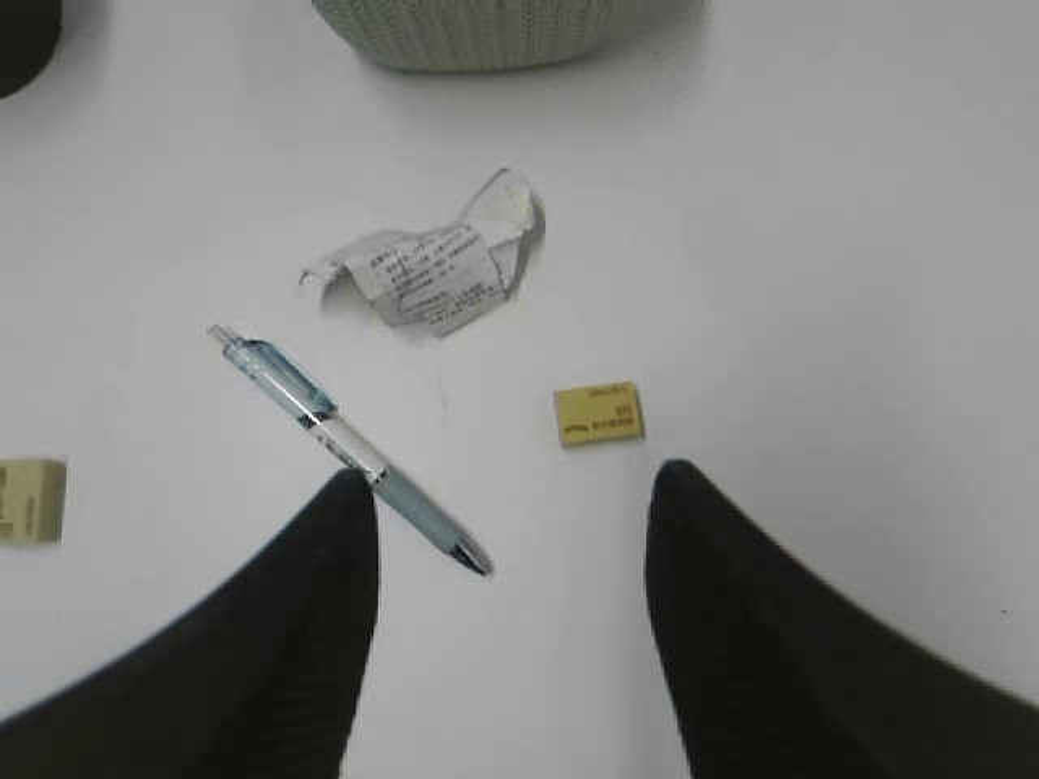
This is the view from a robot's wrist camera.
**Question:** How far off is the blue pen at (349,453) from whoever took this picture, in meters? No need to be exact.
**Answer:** 0.31 m

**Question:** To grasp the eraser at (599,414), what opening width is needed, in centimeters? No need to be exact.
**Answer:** 3 cm

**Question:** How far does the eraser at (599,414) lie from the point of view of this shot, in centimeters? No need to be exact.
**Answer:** 31 cm

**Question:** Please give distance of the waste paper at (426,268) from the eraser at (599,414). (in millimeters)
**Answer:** 87 mm

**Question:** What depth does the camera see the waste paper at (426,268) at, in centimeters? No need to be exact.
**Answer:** 30 cm

